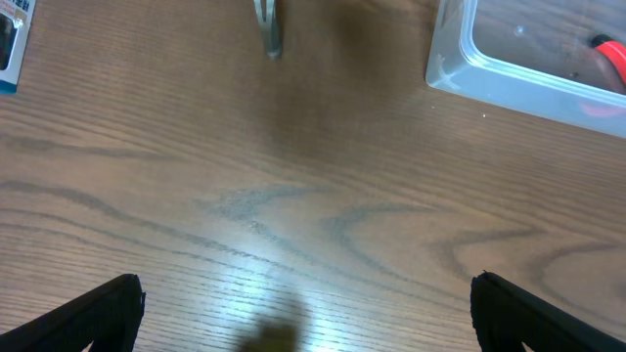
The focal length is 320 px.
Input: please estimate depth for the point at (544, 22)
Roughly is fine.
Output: 12 inches.
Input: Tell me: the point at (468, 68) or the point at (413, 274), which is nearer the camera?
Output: The point at (468, 68).
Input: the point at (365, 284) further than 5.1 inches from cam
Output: Yes.
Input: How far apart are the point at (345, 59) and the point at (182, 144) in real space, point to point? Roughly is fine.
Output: 7 inches.
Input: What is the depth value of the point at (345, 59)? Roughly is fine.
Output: 12 inches.
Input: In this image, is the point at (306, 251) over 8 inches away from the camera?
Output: Yes.
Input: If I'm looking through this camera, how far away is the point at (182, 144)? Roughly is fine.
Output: 12 inches.
